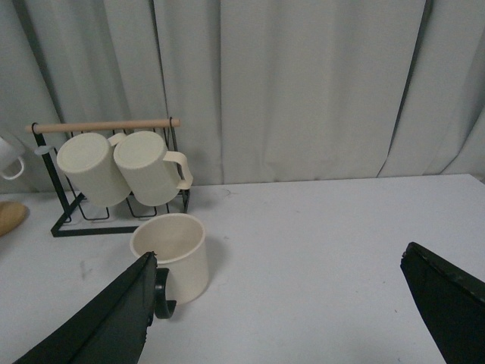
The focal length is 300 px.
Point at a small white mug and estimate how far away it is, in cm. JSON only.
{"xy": [145, 163], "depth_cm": 41.5}
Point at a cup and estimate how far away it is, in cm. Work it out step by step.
Location: (174, 235)
Edges: (152, 218), (204, 287)
Span in the image = sqrt((204 - 152)^2 + (287 - 218)^2) = 86 px
Real span: about 11.5 cm
Depth = focal length * real span / span in the image = 300 * 11.5 / 86 = 40.1 cm
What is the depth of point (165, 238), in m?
0.429
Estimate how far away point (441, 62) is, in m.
0.493
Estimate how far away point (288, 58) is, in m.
0.489
